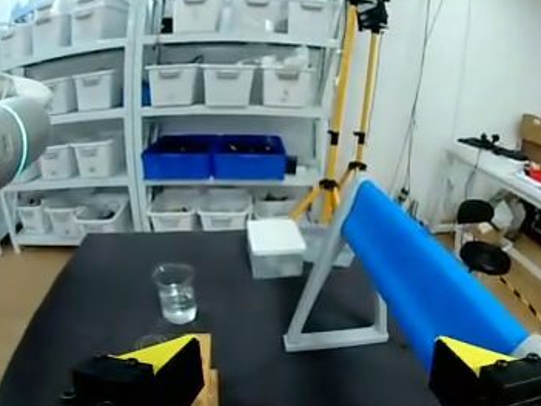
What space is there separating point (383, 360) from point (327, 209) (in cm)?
157.6

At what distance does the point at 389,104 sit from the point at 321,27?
1.001 metres

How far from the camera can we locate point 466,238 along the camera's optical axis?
195.7 cm

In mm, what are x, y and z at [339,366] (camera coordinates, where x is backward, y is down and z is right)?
(-420, 236, 95)

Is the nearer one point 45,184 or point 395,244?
point 395,244

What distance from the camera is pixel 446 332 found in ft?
0.569

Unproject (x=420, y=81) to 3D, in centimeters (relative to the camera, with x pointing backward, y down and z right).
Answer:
(-231.2, -101.6, 117.3)

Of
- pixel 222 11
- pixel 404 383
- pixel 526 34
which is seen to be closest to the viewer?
pixel 404 383

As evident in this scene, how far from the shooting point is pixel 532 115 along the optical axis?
8.112ft

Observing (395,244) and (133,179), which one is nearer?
(395,244)

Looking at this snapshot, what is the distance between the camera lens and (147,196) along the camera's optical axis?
1.971 m

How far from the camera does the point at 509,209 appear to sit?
2243mm

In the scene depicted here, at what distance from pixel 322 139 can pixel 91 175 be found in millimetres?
1617

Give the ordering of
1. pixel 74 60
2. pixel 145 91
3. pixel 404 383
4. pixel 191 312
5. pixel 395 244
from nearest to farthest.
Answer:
pixel 395 244, pixel 404 383, pixel 191 312, pixel 145 91, pixel 74 60

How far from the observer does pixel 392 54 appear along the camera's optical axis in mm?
2223

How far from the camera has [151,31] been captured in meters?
1.761

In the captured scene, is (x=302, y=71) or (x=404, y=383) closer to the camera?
(x=404, y=383)

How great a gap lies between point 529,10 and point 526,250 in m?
2.446

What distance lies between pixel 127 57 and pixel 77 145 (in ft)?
2.019

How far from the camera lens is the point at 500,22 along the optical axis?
6.921 ft

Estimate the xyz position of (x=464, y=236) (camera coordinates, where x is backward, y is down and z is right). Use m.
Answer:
(-1.975, 0.223, 1.348)

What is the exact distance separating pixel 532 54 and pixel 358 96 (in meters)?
2.049

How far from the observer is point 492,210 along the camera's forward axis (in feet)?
5.227
